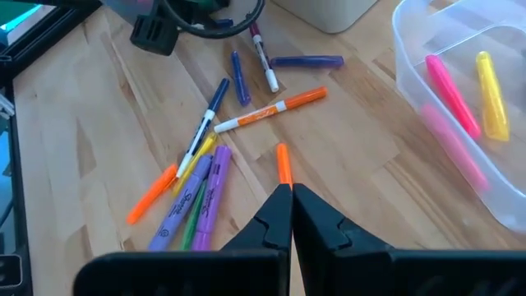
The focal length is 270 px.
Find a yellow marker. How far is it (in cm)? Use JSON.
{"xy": [496, 122], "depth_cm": 21.9}
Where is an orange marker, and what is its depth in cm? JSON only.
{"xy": [316, 94], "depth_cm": 29.1}
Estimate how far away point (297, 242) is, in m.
0.091
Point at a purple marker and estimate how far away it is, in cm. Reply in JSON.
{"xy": [165, 234], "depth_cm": 28.2}
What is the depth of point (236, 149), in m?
0.306
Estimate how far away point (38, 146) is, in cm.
43.6
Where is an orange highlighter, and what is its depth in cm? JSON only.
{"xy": [282, 150], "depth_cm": 28.0}
